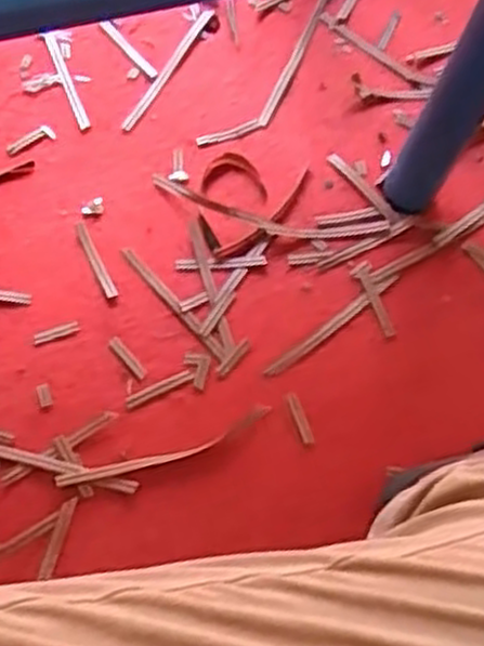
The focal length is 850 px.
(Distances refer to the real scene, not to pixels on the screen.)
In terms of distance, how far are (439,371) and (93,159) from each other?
445mm

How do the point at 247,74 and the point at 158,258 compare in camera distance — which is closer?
the point at 158,258

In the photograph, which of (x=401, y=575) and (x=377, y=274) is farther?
(x=377, y=274)

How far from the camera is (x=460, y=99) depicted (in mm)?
817

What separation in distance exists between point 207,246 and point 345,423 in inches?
9.45

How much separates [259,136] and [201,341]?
0.273 m

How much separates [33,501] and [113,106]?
46.5 centimetres

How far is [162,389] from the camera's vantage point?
0.864 metres

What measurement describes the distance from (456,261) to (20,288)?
478mm

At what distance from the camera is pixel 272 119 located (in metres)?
1.016

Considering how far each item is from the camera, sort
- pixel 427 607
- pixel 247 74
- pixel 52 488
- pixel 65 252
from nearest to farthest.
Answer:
pixel 427 607
pixel 52 488
pixel 65 252
pixel 247 74

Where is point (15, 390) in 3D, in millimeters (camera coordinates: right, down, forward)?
(-227, 67, 841)

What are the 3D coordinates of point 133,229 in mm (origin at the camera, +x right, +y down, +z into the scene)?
(-120, -103, 930)

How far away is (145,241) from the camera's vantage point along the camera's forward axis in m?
0.927

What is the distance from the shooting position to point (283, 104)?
1.028 metres

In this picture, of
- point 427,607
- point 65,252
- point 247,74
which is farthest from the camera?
point 247,74

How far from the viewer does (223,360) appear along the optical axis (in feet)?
2.898

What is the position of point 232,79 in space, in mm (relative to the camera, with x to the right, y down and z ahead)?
(-13, -297, 1026)

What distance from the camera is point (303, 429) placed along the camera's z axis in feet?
2.846

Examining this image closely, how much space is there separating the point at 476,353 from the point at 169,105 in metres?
0.445

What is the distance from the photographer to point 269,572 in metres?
0.367

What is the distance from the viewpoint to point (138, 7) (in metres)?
0.467
